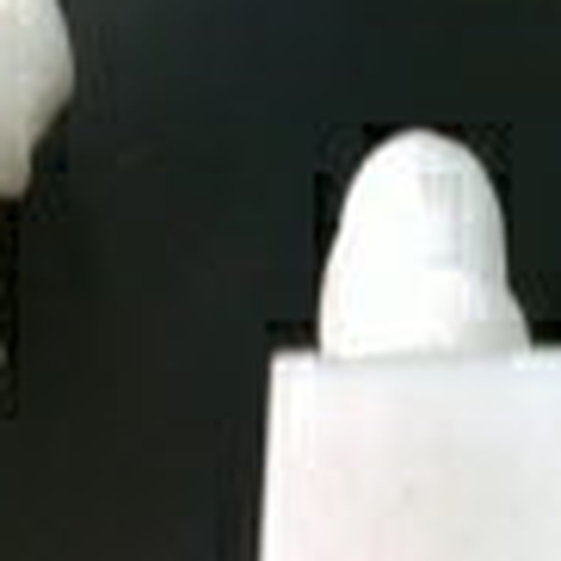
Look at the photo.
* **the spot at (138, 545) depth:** 13 cm
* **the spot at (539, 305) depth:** 13 cm
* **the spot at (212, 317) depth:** 14 cm
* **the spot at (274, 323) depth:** 14 cm
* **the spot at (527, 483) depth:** 7 cm
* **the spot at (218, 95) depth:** 17 cm
